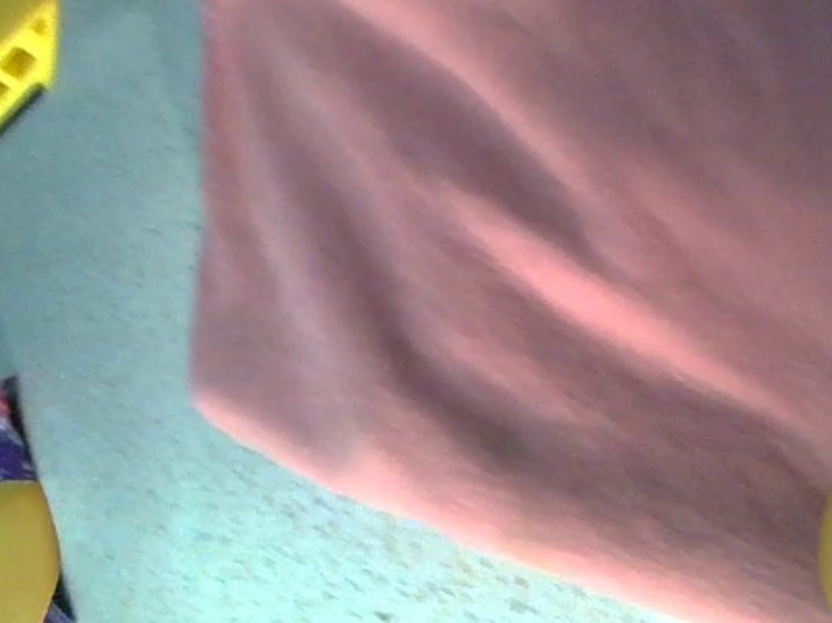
Which horizontal and vertical shift centers the end effector on the cloth at pixel (642, 46)? A rough figure will do.

Needs 4 centimetres right and 3 centimetres up to point at the cloth at pixel (642, 46).

What's the remaining forward stroke to the cloth at pixel (642, 46)? A rough figure will do.

Close to 9 centimetres.

